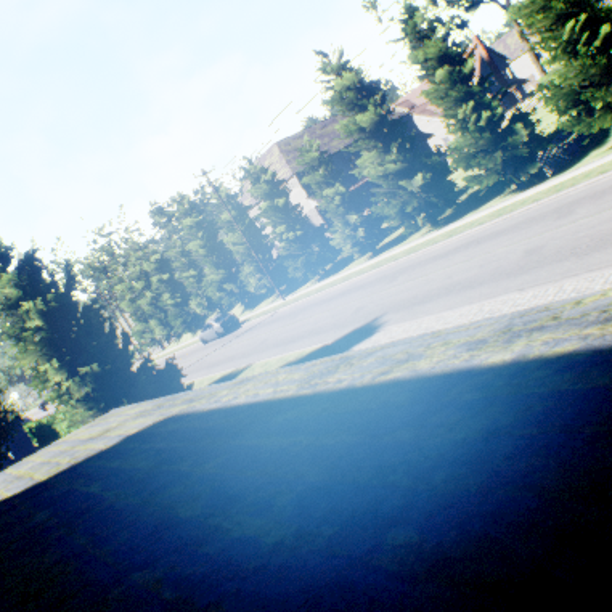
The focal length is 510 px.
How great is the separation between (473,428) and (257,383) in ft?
14.2

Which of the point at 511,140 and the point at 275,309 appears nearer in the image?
the point at 511,140

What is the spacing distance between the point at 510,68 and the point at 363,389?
275 feet

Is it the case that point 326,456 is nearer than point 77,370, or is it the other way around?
point 326,456

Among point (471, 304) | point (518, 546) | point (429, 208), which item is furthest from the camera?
point (429, 208)

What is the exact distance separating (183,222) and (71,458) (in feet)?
134

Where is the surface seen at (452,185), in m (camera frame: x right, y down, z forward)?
(8.55, -7.22, 30.66)

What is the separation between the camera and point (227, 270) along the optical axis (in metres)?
46.1

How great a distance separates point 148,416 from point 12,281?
12256mm

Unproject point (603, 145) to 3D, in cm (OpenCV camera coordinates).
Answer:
(1353, -747, 2421)

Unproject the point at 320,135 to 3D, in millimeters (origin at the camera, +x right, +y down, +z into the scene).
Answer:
(1470, -17866, 52276)

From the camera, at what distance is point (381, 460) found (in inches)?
88.9

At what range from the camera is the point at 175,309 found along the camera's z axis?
182 ft

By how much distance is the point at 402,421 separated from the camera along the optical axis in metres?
2.64

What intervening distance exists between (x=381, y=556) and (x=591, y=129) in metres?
24.2

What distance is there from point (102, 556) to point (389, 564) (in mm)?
1598

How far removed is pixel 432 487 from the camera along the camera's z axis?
1836mm

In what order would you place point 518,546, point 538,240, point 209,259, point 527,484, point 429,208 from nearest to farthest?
point 518,546 → point 527,484 → point 538,240 → point 429,208 → point 209,259

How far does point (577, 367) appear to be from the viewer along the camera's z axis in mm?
2411

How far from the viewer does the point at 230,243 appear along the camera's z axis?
4222 cm

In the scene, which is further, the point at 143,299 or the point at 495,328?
the point at 143,299

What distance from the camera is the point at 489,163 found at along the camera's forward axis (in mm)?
24789

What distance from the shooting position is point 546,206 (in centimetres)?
2025
